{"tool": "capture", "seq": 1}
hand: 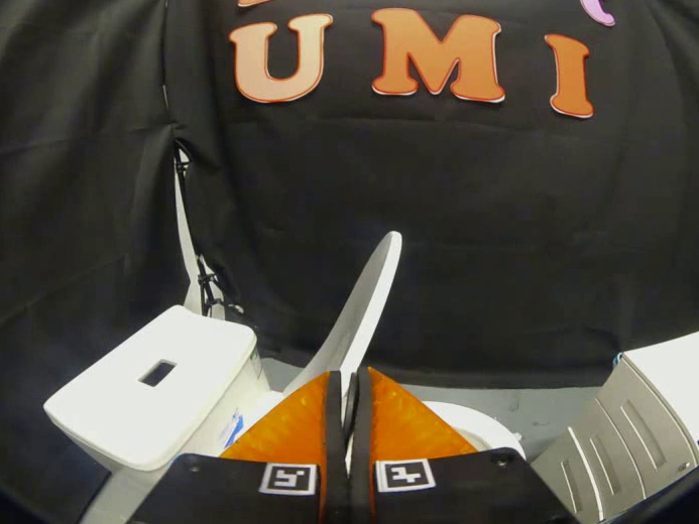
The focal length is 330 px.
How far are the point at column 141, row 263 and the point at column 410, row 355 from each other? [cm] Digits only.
111.3
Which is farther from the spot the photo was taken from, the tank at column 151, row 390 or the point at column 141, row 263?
point at column 141, row 263
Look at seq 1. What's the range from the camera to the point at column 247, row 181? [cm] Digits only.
107.2
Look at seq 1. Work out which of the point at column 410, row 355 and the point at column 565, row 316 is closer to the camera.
point at column 565, row 316
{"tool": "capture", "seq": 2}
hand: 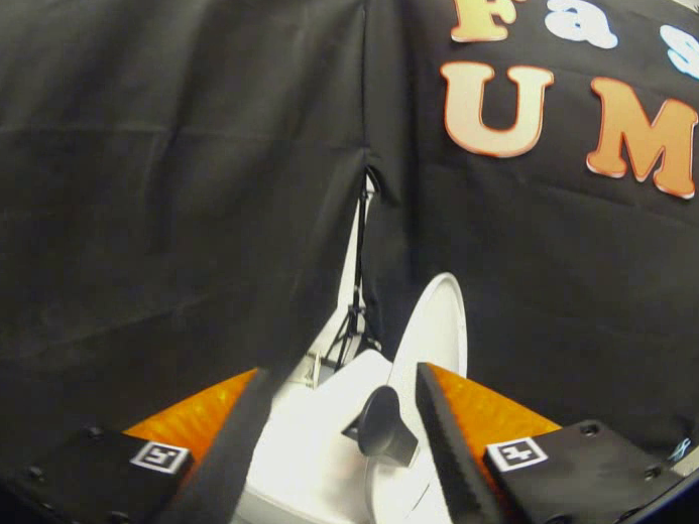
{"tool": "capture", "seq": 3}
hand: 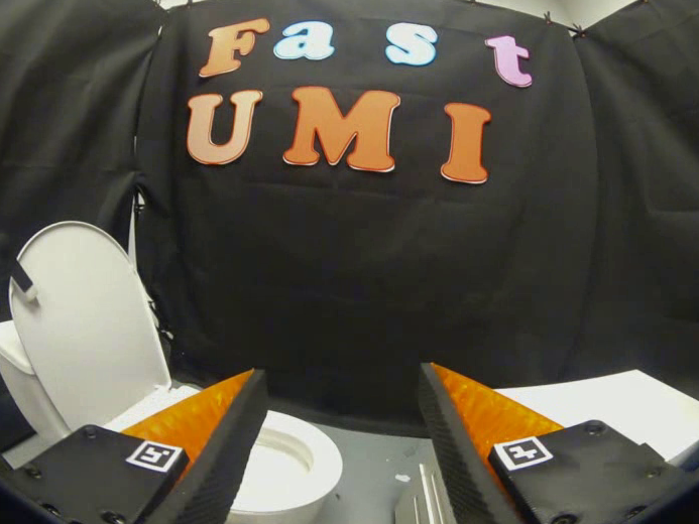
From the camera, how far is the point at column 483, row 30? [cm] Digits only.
83.4
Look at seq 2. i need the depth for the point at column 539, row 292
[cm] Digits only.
90.9
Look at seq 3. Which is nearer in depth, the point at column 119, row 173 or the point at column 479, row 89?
point at column 479, row 89
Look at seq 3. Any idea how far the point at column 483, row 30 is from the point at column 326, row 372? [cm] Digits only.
168.1
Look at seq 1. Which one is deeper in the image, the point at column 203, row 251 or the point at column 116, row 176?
point at column 203, row 251
